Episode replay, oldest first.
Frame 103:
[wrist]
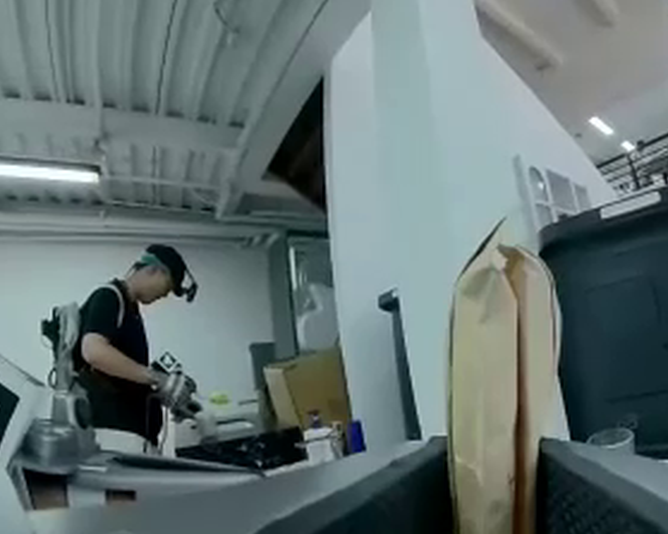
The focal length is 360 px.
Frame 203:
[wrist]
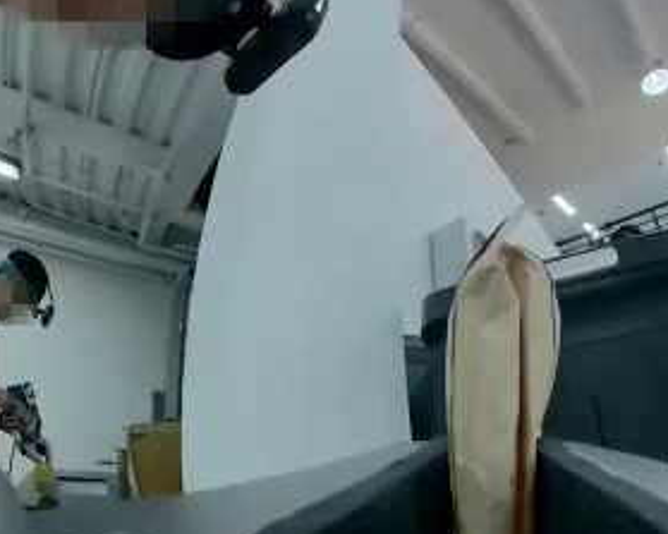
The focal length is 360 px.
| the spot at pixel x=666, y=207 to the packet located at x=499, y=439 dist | 5.99 m |
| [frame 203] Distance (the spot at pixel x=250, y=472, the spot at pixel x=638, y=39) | 5.97 m |
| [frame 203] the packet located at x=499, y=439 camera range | 0.07 m |
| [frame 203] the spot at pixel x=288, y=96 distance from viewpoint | 0.53 m |
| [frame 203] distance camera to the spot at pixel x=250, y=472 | 0.35 m |
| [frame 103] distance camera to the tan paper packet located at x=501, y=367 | 0.07 m |
